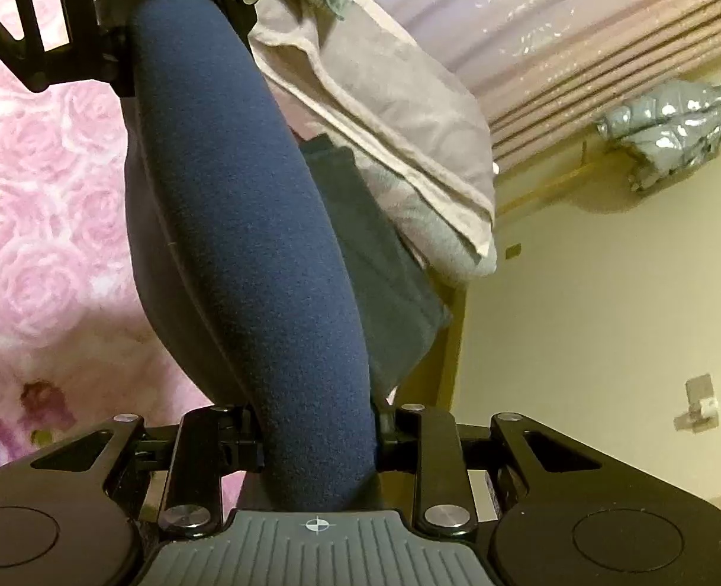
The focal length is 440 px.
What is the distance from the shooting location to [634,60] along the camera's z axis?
135.0cm

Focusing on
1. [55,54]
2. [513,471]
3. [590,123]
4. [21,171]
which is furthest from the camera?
[590,123]

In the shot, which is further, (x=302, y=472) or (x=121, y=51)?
(x=121, y=51)

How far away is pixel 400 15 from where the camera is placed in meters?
1.556

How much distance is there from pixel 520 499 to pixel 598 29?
1957mm

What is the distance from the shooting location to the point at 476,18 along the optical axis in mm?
1501

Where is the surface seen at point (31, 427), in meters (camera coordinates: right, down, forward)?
(-0.311, 0.131, 0.322)

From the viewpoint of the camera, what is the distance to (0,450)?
11.39 inches

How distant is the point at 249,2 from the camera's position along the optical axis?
137mm

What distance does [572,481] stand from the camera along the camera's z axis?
0.065 m

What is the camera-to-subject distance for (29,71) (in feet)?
0.326

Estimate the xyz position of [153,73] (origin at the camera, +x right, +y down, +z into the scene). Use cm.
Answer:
(-5.6, -6.2, 10.3)

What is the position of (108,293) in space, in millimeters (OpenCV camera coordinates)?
(-278, 1, 434)

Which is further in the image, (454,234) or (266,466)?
(454,234)

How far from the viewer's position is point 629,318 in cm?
140.7

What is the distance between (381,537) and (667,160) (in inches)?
73.59

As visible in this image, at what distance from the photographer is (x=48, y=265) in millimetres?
387

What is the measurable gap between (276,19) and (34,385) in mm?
657

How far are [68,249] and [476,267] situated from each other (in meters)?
0.808

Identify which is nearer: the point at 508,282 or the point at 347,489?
the point at 347,489

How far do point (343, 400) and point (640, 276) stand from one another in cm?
176.1

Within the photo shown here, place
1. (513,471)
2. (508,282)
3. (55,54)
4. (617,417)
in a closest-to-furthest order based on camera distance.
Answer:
(513,471) → (55,54) → (617,417) → (508,282)

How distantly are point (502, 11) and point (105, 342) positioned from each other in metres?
1.789
